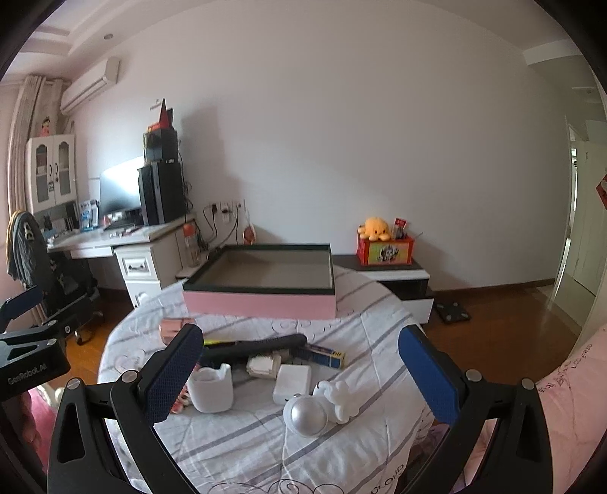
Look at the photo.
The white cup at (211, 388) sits 21.0 centimetres from the camera.
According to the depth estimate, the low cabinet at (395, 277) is 119.8 centimetres from the camera.
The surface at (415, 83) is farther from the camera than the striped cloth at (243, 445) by 92.9 centimetres.
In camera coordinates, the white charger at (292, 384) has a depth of 24.2 centimetres.
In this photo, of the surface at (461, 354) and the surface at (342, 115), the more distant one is the surface at (342, 115).
